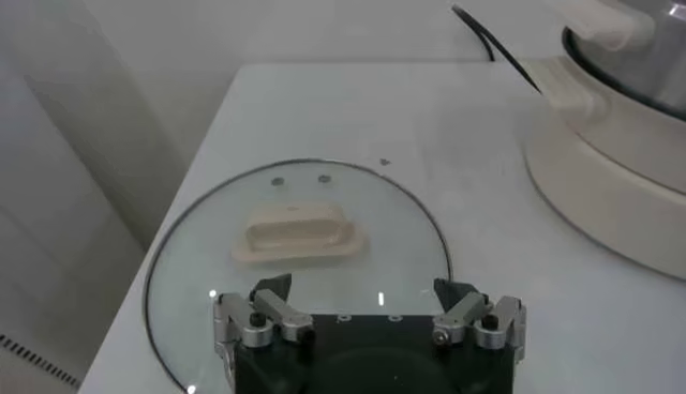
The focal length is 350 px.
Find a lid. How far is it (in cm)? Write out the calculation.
Location: (358, 245)
Edge pixels: (144, 317), (426, 211)
Span in the image = √((426 − 144)² + (317 − 211)²) = 301 px
Real span ≈ 28.6 cm
Distance = focal length × real span ÷ span in the image = 350 × 28.6 ÷ 301 = 33.3 cm
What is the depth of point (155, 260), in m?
0.34
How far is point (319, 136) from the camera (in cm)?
47.9
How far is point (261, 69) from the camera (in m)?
0.61
